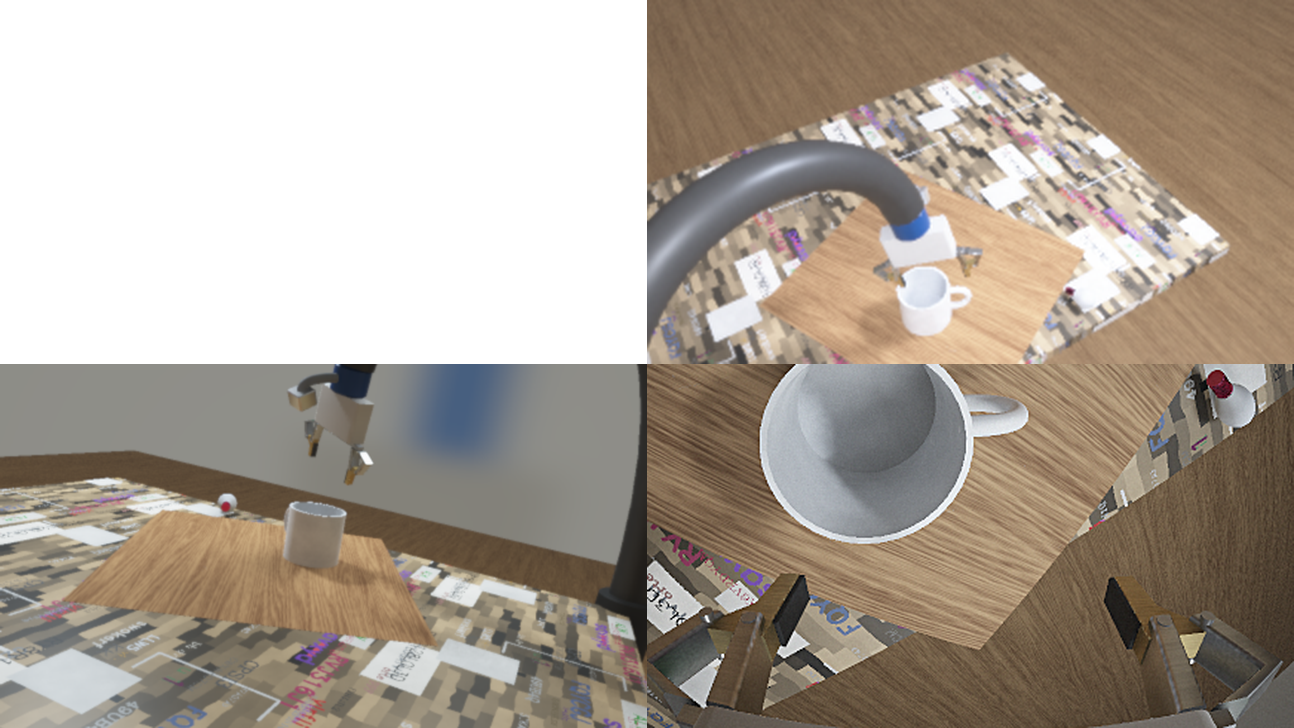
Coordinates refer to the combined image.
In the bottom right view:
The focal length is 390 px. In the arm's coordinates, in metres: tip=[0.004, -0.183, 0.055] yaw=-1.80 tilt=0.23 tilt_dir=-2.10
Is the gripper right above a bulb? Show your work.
Bulb: pixel (1230, 400)
Spot straight below the gripper: (909, 450)
Error right in the picture ≈ 0.242 m
Error up in the picture ≈ 0.043 m
Picture right, in the arm's axes = (cos(yaw), sin(yaw)) = (cos(-1.80), sin(-1.80)) = (-0.227, -0.974)
Picture up, in the arm's axes = (-sin(yaw), cos(yaw)) = (0.974, -0.227)
Move = error right · picture right + error up · picture up = 0.242 · (-0.227, -0.974) + 0.043 · (0.974, -0.227) = (-0.013, -0.245) m
Goal = tip + move = (0.004, -0.183) + (-0.013, -0.245) = (-0.009, -0.428) m
Distance to move = √((-0.013)² + (-0.245)²) = 0.245 m
Lined up (within 0.02 m)? 0.245 ≥ 0.02, so no
